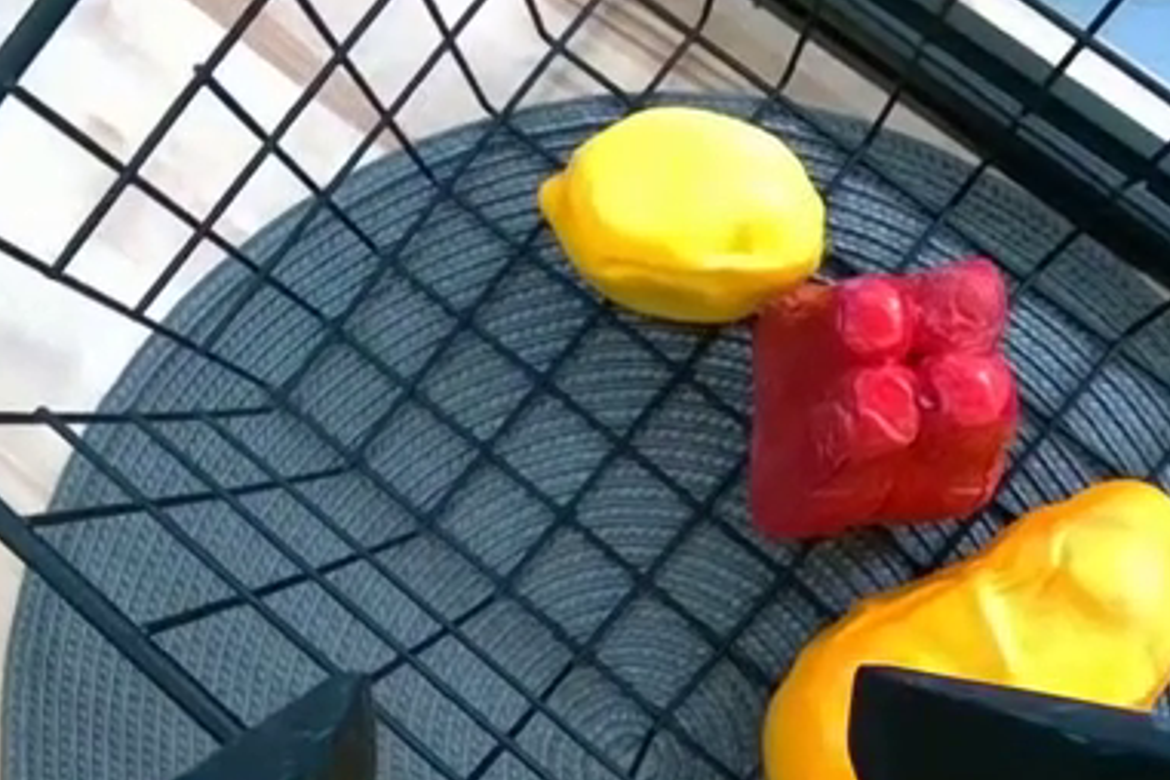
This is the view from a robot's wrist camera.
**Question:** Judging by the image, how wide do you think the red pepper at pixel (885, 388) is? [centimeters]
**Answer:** ~6.0 centimeters

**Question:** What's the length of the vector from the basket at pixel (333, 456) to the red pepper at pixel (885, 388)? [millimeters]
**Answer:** ~157 millimeters

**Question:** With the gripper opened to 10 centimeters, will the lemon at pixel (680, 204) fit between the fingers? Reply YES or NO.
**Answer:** YES

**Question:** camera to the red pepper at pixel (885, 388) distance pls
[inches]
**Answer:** ~8.0 inches

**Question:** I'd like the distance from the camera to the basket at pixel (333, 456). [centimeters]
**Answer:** ~29.1 centimeters

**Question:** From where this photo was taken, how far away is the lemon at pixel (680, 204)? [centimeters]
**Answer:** ~23.5 centimeters

